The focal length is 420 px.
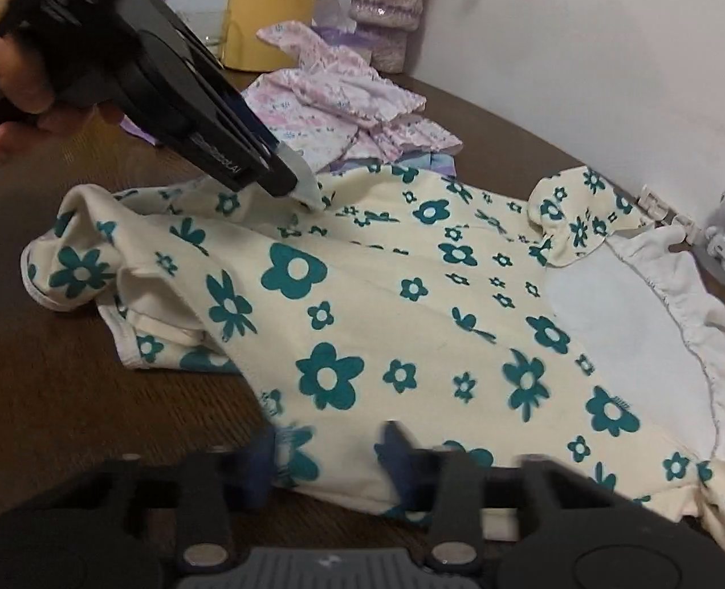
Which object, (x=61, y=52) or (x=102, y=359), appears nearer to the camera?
(x=61, y=52)

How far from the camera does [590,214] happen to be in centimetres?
37.3

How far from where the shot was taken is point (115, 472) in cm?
7.0

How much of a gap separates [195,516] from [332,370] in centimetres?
12.6

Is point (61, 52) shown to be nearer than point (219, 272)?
Yes

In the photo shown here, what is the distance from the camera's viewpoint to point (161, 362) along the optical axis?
0.595 feet

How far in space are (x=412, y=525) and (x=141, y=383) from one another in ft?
0.447

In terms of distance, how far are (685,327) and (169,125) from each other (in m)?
0.391

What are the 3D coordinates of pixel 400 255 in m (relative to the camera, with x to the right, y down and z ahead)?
(0.023, -0.023, 0.256)

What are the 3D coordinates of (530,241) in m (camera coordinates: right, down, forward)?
(0.138, -0.045, 0.332)

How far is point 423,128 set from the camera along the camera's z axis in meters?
0.423

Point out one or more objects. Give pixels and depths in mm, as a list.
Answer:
- dress (389, 313): 203 mm

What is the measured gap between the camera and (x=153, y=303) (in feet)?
0.596

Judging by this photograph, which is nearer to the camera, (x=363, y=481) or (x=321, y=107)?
(x=363, y=481)

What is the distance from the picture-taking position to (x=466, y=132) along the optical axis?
1.777 feet

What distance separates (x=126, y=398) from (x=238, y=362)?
5.8cm

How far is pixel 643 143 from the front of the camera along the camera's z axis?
1.679 feet

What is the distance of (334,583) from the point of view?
0.047 m
